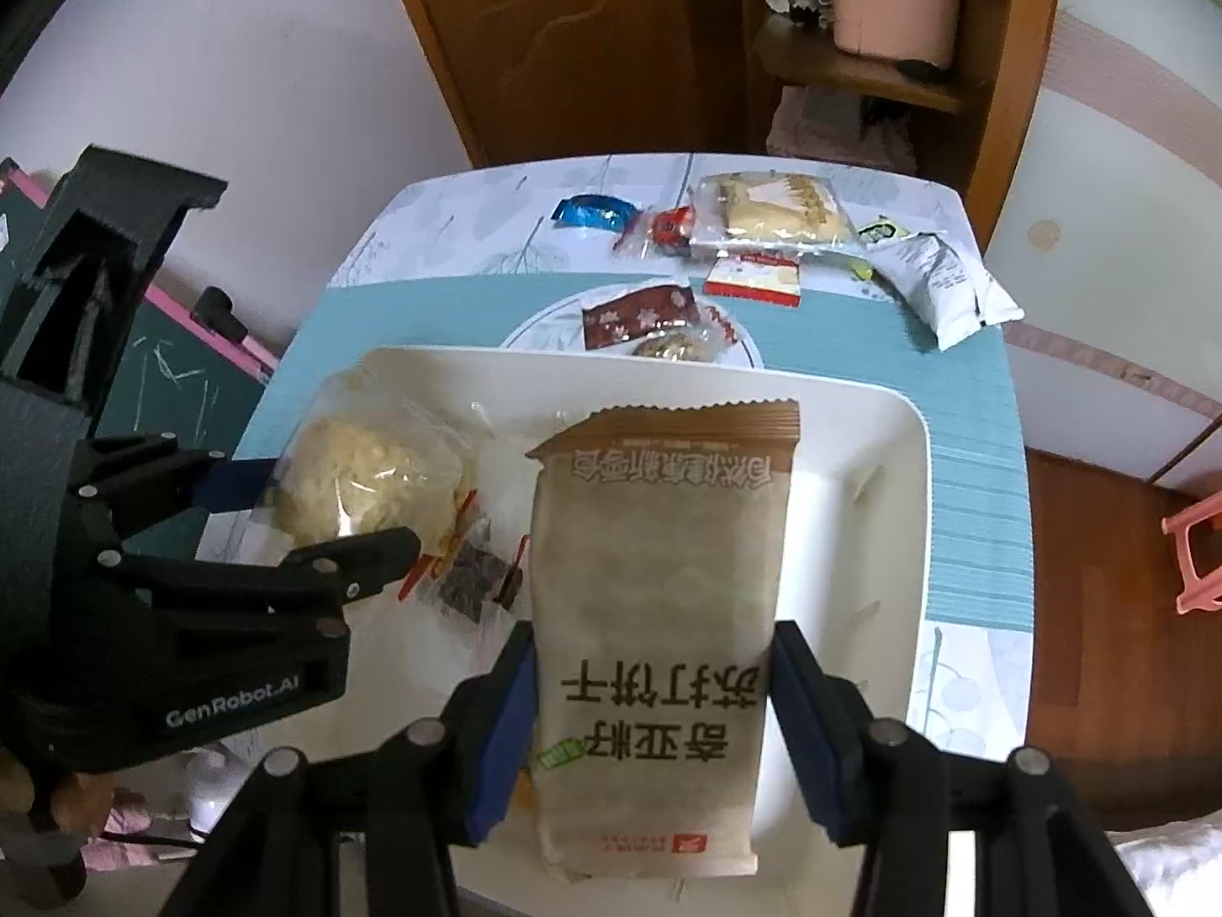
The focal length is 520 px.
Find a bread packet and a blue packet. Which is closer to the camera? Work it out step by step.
Bread packet: at (659, 513), depth ≈ 10.2 cm
Blue packet: at (589, 209), depth ≈ 39.9 cm
Depths: 10.2 < 39.9
Answer: bread packet
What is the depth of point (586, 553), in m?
0.10
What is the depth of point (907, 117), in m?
0.74
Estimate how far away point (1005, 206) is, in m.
0.49
